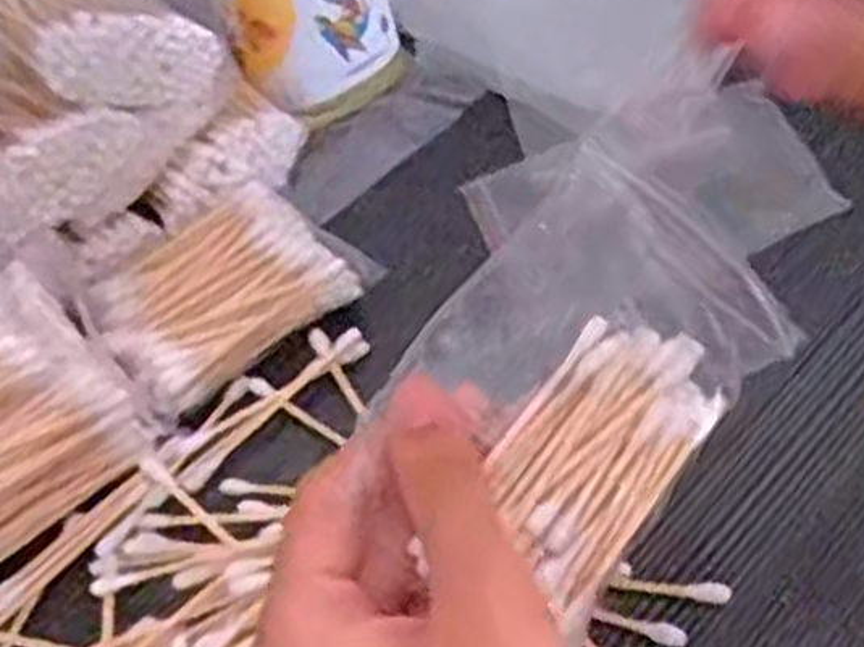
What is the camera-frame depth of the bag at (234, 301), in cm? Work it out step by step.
Edges: (120, 366), (320, 229)
Physical span parallel to the image plane: about 8.4 cm
Apparent span = sqrt((320 - 120)^2 + (366 - 229)^2) = 242 px
Focal length: about 1180 px
Distance from the camera = focal length * physical span / apparent span = 1180 * 8.4 / 242 = 41.0 cm
